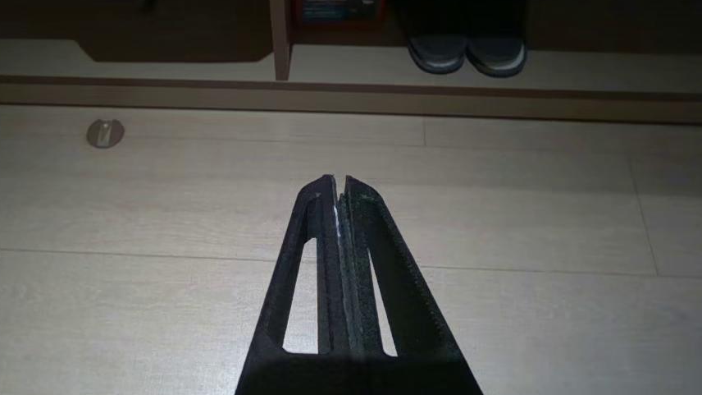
How much distance separates the camera from pixel x=210, y=19? Round it. Tell me briefly.
About 82 cm.
What's the length of the vector from pixel x=698, y=329 to pixel x=174, y=144? Round it. Tell me briefly.
It's about 77 cm.
Report the depth value at pixel x=504, y=65. Round it. Tell me briefly.
The depth is 80 cm.
I need to know which of pixel x=216, y=347 and pixel x=174, y=144 is farther from the camera. Tell me briefly.
The farther one is pixel x=174, y=144.
I need to know: is pixel x=698, y=329 over 170 cm from the camera?
No.
distance pixel x=483, y=55 and pixel x=504, y=65
Round it. Tell me briefly.
It comes to 3 cm.
Work out how far pixel x=483, y=55 is from the camera's viewpoint. Round it. Tell me briefly.
Pixel x=483, y=55 sits about 80 cm away.
What's the distance to pixel x=469, y=231 from the camera position? Round it. Tell me briefly.
Approximately 78 cm.
